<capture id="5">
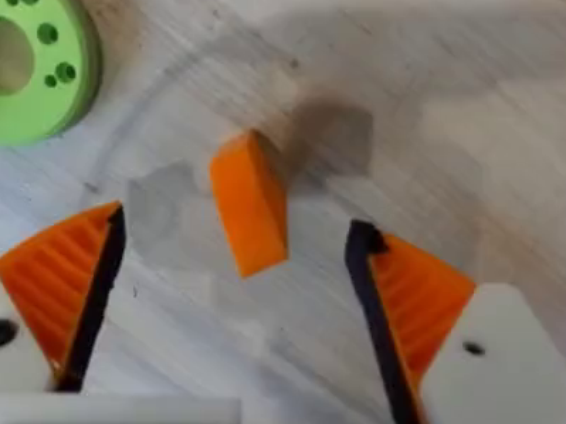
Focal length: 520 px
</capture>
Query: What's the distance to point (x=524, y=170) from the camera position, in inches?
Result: 10.7
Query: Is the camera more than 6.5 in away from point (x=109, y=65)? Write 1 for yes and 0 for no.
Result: 1
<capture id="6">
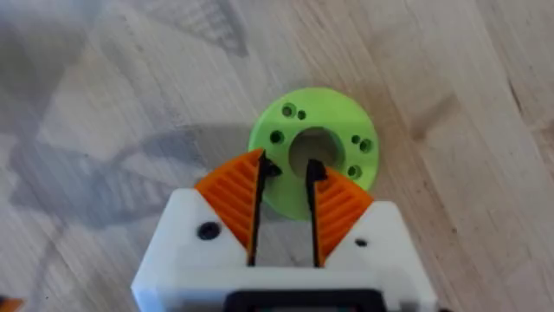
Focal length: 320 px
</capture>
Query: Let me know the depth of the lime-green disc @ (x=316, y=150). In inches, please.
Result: 8.2
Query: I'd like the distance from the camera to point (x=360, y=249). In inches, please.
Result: 5.4
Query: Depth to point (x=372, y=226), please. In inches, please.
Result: 6.0
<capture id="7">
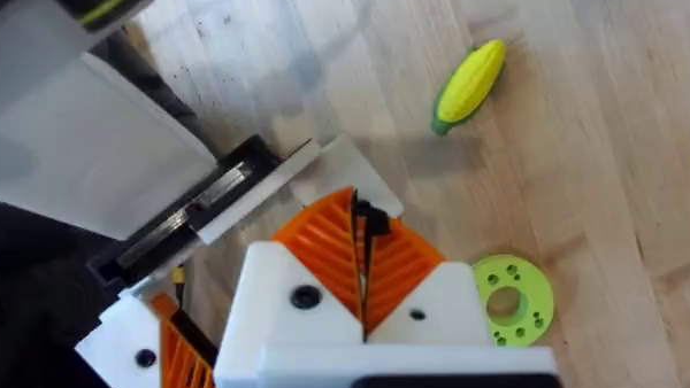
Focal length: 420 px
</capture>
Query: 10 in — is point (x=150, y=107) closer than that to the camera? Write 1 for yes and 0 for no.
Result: 1
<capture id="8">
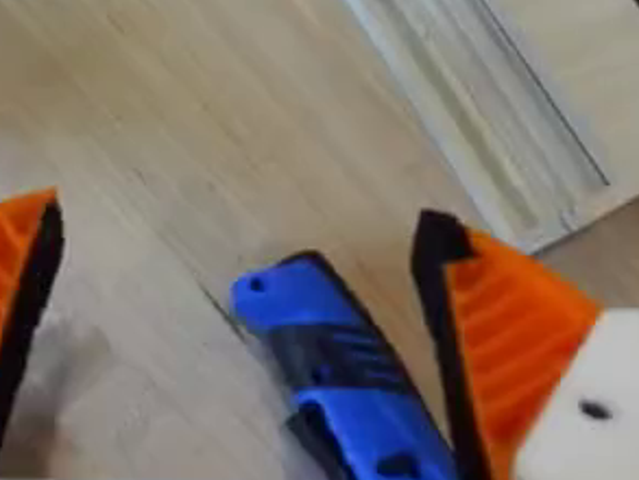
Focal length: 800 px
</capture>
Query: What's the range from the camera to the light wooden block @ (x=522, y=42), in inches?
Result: 15.0
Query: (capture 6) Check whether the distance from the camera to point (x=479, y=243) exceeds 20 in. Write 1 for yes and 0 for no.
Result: 0
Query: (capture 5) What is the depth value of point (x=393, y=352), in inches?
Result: 6.4
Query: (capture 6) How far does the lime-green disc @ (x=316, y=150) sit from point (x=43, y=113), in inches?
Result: 6.8
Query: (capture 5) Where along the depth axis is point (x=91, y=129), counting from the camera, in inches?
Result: 10.4
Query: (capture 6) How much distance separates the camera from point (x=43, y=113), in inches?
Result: 7.7
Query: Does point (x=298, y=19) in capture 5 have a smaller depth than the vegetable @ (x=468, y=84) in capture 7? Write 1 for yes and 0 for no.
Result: 1
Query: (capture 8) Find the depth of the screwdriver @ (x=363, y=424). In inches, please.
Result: 12.0
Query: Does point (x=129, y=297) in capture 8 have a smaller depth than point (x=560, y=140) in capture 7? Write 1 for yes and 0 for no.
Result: 1
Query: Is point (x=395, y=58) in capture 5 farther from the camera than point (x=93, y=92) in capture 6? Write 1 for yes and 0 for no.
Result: 1
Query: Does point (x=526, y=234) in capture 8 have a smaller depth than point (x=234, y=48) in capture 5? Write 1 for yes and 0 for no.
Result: 0
